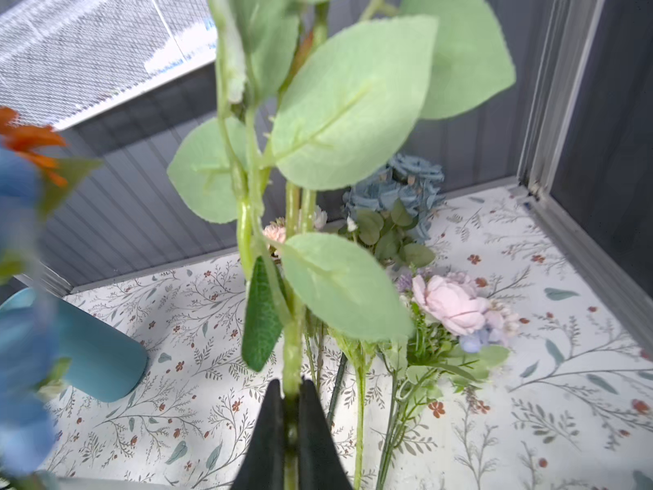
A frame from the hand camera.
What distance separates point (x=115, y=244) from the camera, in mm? About 640 millimeters.
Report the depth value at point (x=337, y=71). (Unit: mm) I'd say 68 millimeters.
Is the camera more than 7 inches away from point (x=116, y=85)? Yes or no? Yes
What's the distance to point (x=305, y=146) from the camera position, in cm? Around 7.3 centimeters.
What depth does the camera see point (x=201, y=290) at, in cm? It's roughly 56.2 centimeters from the lens.
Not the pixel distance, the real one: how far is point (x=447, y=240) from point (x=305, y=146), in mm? approx 455 millimeters
